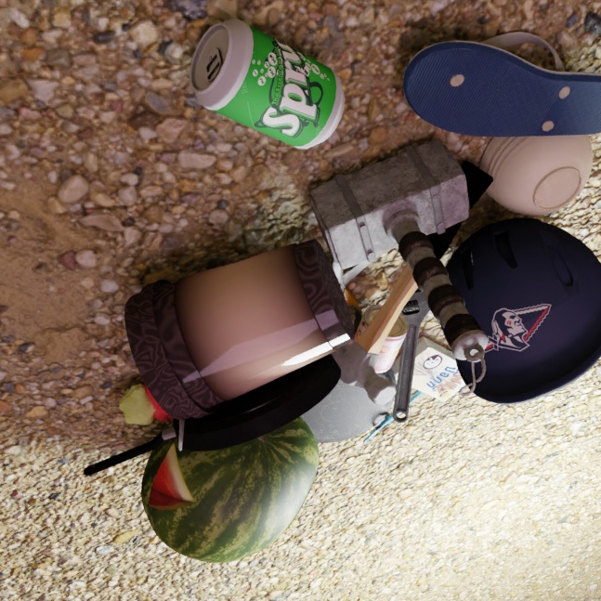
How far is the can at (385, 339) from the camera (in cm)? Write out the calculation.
Edges: (399, 313), (377, 372)
Real span across the line of sight ≈ 8.9 cm
Apparent span = √((399 − 377)² + (372 − 313)²) = 63 px
Focal length ≈ 850 px
Distance from the camera = focal length × real span ÷ apparent span = 850 × 8.9 ÷ 63 = 120.1 cm
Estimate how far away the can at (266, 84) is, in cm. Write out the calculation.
Edges: (195, 50), (339, 122)
Real span across the line of sight ≈ 15.9 cm
Apparent span = √((339 − 195)² + (122 − 50)²) = 161 px
Distance from the camera = focal length × real span ÷ apparent span = 850 × 15.9 ÷ 161 = 83.9 cm
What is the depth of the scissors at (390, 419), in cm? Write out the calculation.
Edges: (364, 442), (419, 391)
Real span across the line of sight ≈ 12.2 cm
Apparent span = √((419 − 364)² + (442 − 391)²) = 75 px
Distance from the camera = focal length × real span ÷ apparent span = 850 × 12.2 ÷ 75 = 138.3 cm
